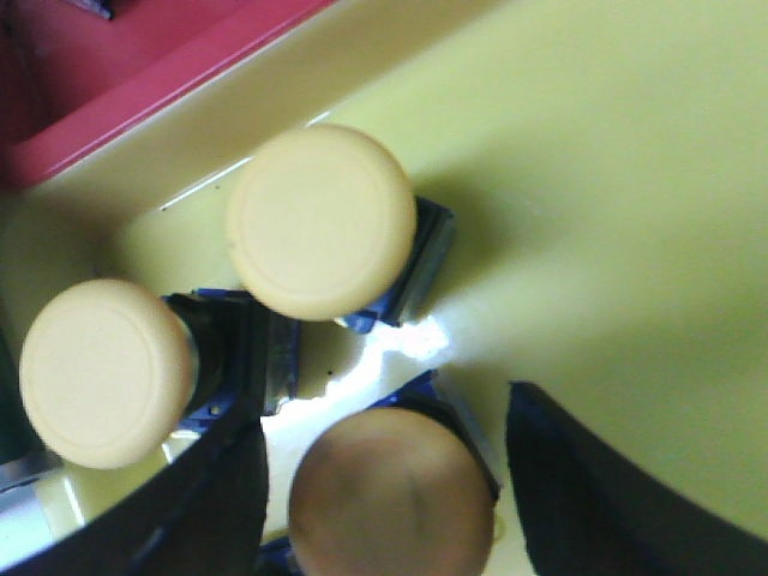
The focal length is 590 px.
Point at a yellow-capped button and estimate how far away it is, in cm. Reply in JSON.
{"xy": [321, 219], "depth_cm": 11.1}
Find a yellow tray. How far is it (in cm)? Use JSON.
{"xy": [588, 135], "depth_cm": 17.7}
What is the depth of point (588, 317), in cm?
17.3
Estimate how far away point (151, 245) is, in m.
0.21
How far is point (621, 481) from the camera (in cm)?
7.8
